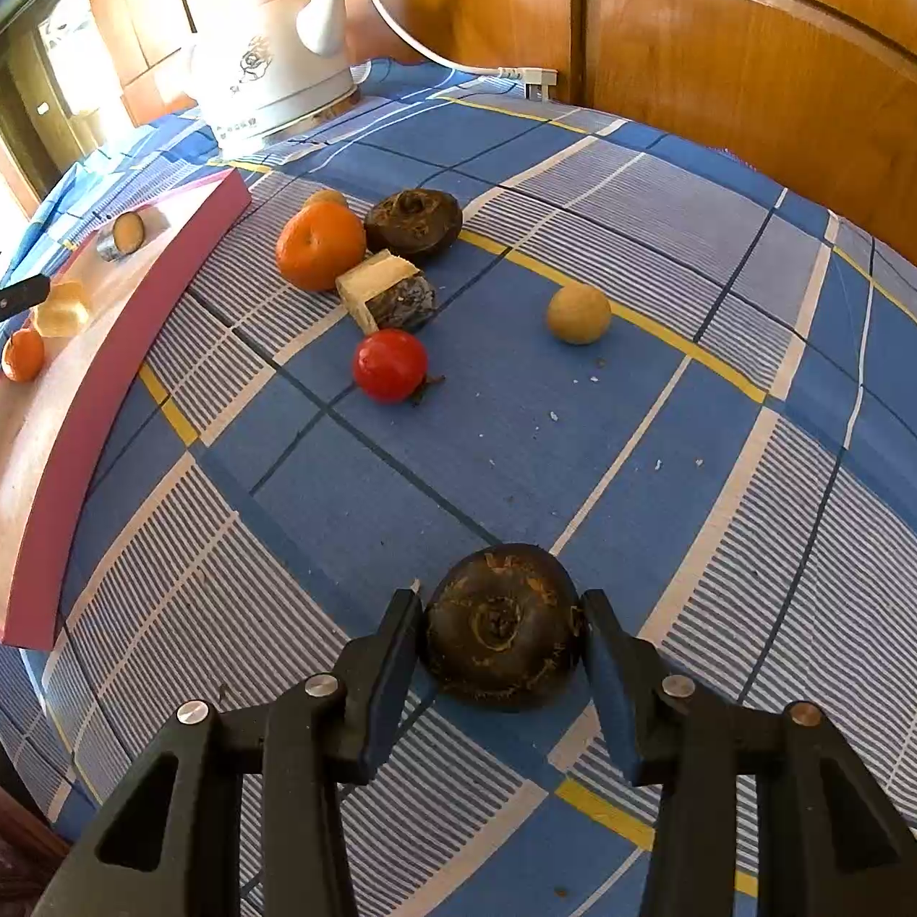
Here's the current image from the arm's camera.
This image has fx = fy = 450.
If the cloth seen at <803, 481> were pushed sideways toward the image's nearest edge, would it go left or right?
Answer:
Right
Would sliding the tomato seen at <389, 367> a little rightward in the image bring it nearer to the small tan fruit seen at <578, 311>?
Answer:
Yes
